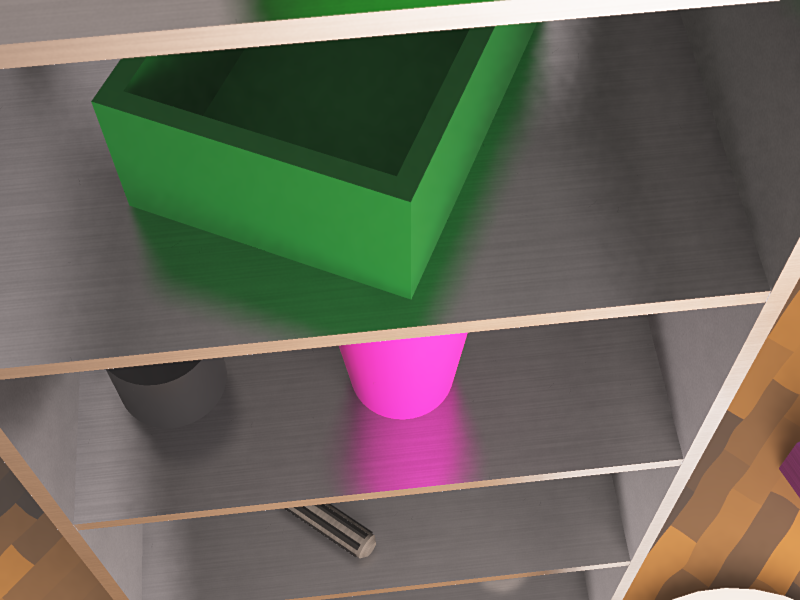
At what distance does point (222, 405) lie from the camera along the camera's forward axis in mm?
531

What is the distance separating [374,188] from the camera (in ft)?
1.12

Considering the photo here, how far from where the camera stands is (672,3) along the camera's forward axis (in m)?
0.27

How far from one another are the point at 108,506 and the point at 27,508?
0.35 meters

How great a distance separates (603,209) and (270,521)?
33.0 centimetres

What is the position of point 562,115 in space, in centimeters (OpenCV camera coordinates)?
(6.2, -7.0, 43.0)

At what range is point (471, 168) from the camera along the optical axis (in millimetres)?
418

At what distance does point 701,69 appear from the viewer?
0.44m

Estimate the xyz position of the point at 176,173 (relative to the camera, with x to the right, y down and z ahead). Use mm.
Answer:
(-75, -42, 379)

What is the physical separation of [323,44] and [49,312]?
0.492 feet

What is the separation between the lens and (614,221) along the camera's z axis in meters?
0.41

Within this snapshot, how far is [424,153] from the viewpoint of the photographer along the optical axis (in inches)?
13.76

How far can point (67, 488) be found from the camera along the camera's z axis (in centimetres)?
49.8

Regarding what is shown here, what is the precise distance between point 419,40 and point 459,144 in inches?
3.22

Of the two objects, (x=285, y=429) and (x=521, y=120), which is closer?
(x=521, y=120)

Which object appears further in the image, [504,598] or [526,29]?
[504,598]

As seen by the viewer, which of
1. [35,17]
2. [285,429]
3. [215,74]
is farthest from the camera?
[285,429]

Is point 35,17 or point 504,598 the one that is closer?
point 35,17

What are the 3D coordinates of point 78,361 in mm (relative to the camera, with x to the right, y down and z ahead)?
(-107, 21, 378)

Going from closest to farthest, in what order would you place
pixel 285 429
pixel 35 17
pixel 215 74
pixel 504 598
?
1. pixel 35 17
2. pixel 215 74
3. pixel 285 429
4. pixel 504 598

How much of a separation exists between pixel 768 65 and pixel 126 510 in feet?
1.07

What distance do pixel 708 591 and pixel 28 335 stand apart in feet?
1.76

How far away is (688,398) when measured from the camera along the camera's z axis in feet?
1.63
